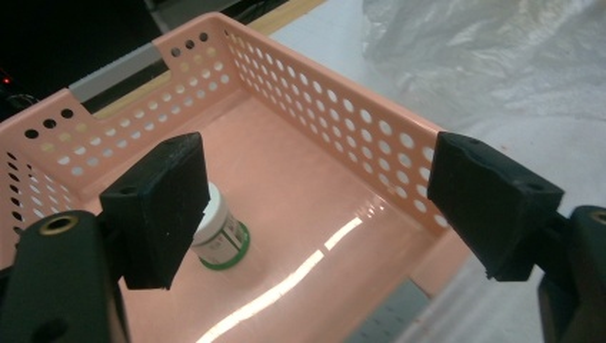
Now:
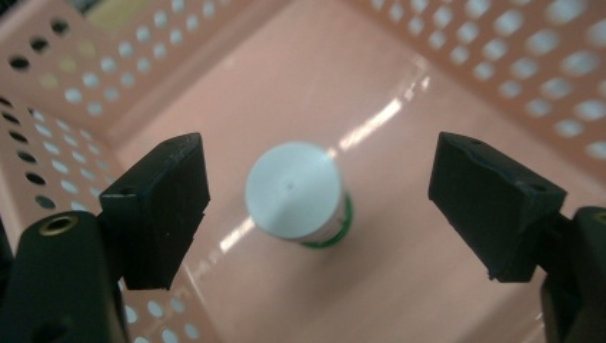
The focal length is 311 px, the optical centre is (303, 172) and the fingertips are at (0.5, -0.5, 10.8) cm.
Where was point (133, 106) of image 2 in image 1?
[107, 173]
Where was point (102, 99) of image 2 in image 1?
[84, 165]
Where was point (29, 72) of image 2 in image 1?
[35, 140]
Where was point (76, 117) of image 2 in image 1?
[60, 175]
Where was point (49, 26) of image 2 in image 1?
[59, 114]
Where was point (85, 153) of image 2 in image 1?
[59, 199]
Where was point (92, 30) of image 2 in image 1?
[89, 118]
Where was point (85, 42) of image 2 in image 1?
[82, 124]
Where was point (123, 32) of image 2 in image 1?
[111, 121]
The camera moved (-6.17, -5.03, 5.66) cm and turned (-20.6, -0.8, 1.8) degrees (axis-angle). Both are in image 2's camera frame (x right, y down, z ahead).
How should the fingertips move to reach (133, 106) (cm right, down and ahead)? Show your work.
Same point in image 1: (107, 173)
Lens distortion: small
Corrected for the turn = (107, 173) rotated by (20.6, 0.8, -1.8) degrees = (99, 63)
Parallax in y = 63 - 106 = -43 px
Pixels from centre = 63 - 172 = -109 px
Depth = (focal length · move down - pixels from centre · move ahead) / parallax = (311 · (-5.03) - (-109) · 5.66) / (-43) = (-1564.33 - (-616.94)) / (-43) = -947.39 / (-43) = 22.0 cm
Right of the camera = (x - centre x) · depth / focal length = (133 - 303) · 22.0 / 311 = -12.0 cm
Down from the camera = (y - centre y) · depth / focal length = (106 - 172) · 22.0 / 311 = -4.7 cm
Offset = (right, down, depth) - fingertips = (-12.0, -4.7, 22.0) - (0.5, -0.5, 10.8) = (-12.5, -4.2, 11.2) cm
Is that point where the fingertips would close? no
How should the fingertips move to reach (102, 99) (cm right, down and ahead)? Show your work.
Same point in image 1: (84, 165)
Lens distortion: small
Corrected for the turn = (84, 165) rotated by (20.6, 0.8, -1.8) degrees = (73, 55)
Parallax in y = 55 - 99 = -44 px
Pixels from centre = 55 - 172 = -117 px
Depth = (focal length · move down - pixels from centre · move ahead) / parallax = (311 · (-5.03) - (-117) · 5.66) / (-44) = (-1564.33 - (-662.22)) / (-44) = -902.11 / (-44) = 20.5 cm
Right of the camera = (x - centre x) · depth / focal length = (102 - 303) · 20.5 / 311 = -13.2 cm
Down from the camera = (y - centre y) · depth / focal length = (99 - 172) · 20.5 / 311 = -4.8 cm
Offset = (right, down, depth) - fingertips = (-13.2, -4.8, 20.5) - (0.5, -0.5, 10.8) = (-13.7, -4.3, 9.7) cm
Is that point where the fingertips would close? no
